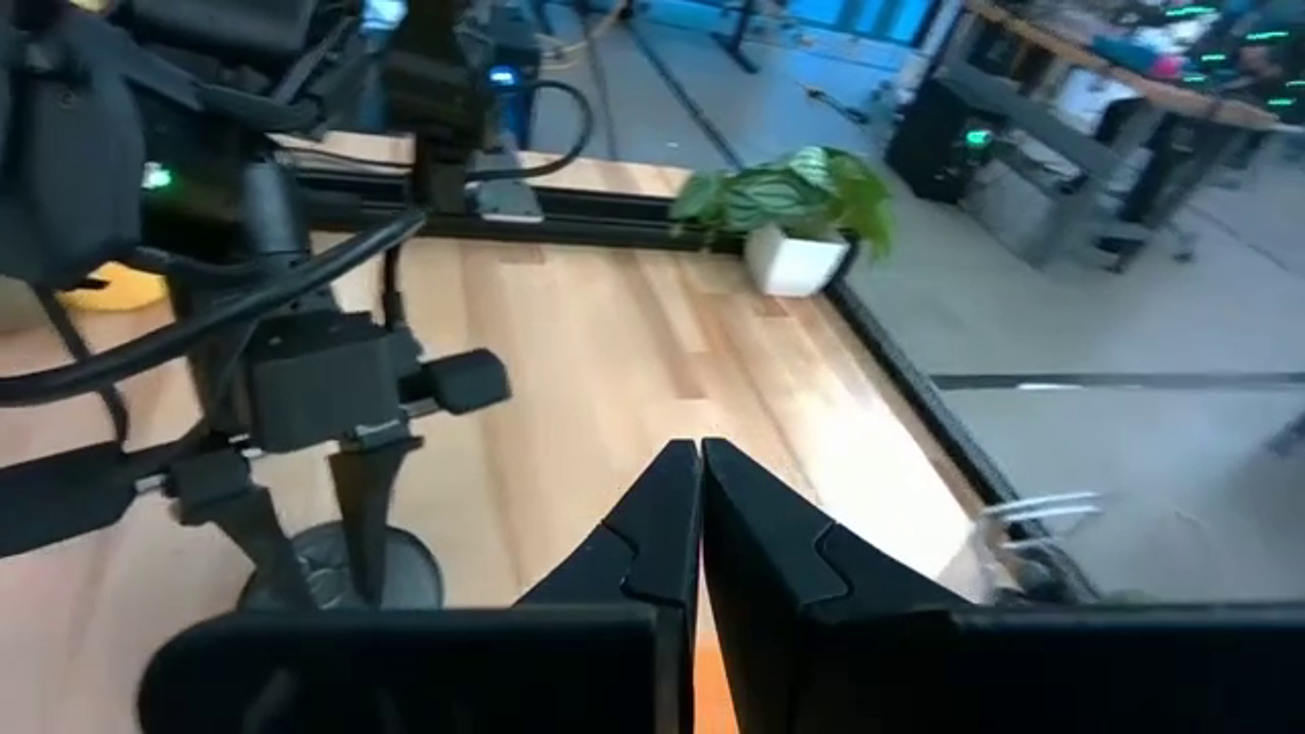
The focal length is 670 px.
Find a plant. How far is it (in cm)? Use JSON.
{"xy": [812, 192], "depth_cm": 56.0}
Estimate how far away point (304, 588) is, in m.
0.281
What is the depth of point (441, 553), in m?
0.354
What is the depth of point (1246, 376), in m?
2.747
